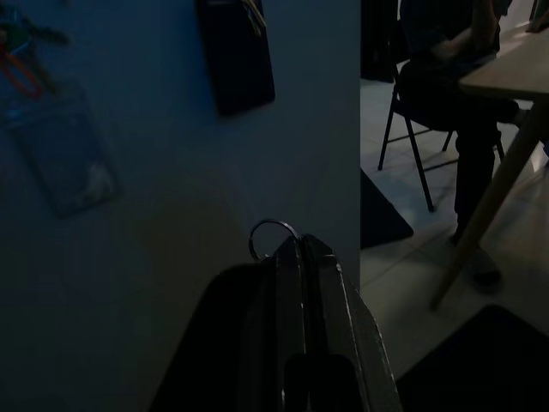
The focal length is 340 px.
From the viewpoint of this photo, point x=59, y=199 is 275 mm away.
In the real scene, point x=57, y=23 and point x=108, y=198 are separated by 135 mm, point to point.
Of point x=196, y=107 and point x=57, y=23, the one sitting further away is point x=196, y=107.
